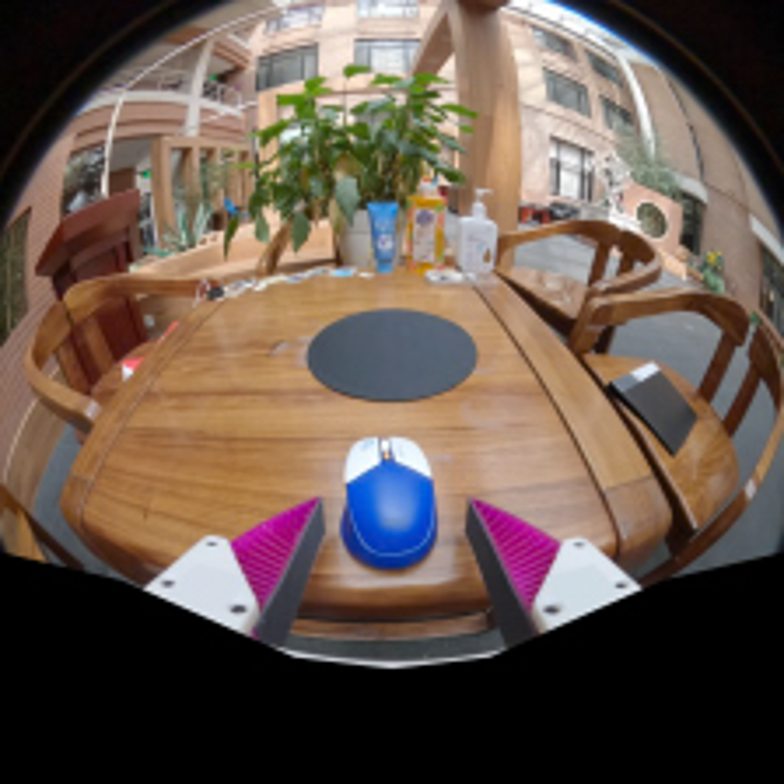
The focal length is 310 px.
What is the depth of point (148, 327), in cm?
172.0
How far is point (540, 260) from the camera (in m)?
2.942
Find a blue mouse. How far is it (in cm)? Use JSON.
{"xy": [390, 498], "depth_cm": 18.0}
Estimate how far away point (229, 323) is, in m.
0.465
